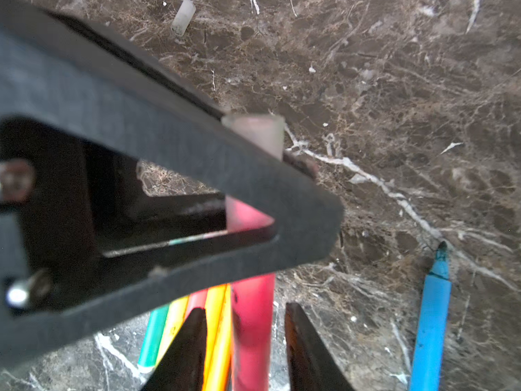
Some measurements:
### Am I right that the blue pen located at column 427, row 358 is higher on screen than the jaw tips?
No.

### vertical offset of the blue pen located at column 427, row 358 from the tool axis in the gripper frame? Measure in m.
Go 0.080 m down.

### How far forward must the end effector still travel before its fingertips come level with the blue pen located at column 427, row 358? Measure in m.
The blue pen located at column 427, row 358: 0.030 m.

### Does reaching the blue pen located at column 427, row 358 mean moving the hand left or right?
right

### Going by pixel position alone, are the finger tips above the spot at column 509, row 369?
Yes.

